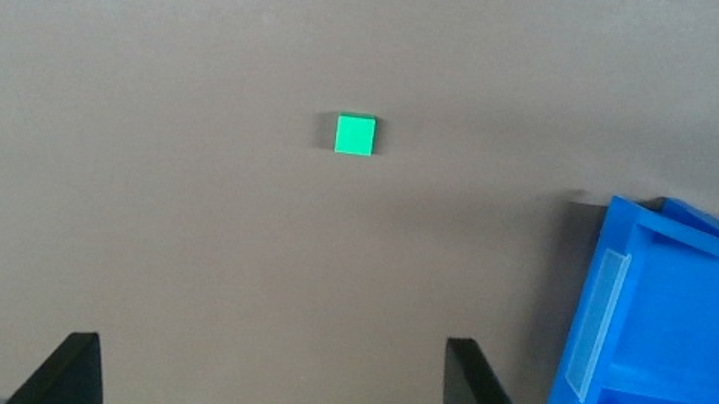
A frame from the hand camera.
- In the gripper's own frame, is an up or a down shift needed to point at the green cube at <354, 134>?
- In the tool frame, the vertical direction toward the green cube at <354, 134> is up.
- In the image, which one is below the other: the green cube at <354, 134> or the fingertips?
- In the image, the fingertips are below the green cube at <354, 134>.
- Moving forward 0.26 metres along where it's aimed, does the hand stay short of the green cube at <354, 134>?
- Yes
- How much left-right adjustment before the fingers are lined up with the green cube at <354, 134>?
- The left/right displacement of the green cube at <354, 134> relative to the tool tip is 5.2 centimetres to the right.
